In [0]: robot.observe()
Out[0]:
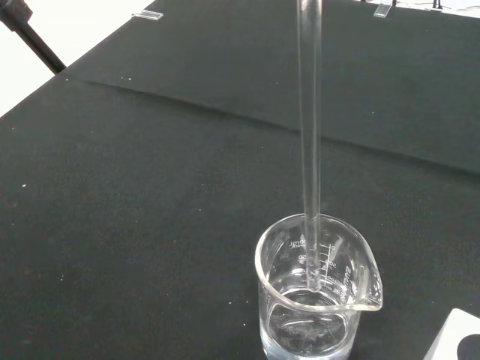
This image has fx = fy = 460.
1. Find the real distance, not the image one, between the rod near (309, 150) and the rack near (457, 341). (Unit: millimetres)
The distance is about 270mm.
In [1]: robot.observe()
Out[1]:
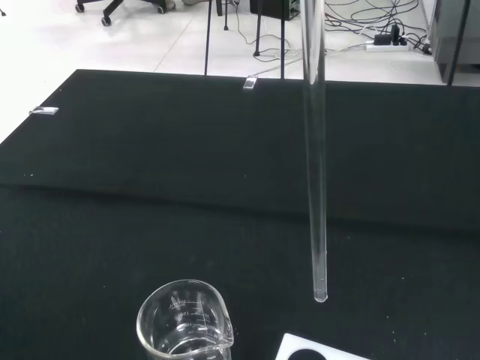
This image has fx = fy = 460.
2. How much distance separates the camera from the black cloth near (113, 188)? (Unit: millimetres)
617mm or so.
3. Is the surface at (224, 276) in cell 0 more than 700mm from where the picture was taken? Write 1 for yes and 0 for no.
0
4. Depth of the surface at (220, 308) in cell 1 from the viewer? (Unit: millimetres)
It's roughly 353mm from the lens.
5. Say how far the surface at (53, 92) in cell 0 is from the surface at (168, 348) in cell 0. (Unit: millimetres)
~376mm
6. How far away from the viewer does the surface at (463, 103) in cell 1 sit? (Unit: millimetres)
It's 719mm away.
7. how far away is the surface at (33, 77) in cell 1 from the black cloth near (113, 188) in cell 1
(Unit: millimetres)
Estimated: 2163mm.
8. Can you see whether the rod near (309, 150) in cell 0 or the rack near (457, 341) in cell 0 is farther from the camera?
The rod is farther.
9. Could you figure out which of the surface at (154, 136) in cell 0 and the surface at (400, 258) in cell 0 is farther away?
the surface at (154, 136) in cell 0
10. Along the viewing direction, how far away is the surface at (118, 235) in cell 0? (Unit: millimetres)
I'd say 411mm.
